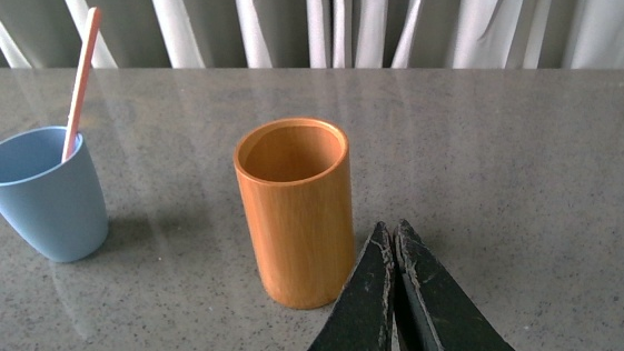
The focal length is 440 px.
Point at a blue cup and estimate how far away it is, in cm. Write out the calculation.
Location: (52, 206)
Edge pixels: (33, 130), (66, 261)
Apparent size = √((66 - 33)² + (261 - 130)²) = 135 px
Real size ≈ 11.7 cm
Distance from the camera = focal length × real size / apparent size = 440 × 11.7 / 135 = 38.1 cm
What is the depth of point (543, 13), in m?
0.641
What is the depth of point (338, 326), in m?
0.067
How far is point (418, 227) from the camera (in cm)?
42.0
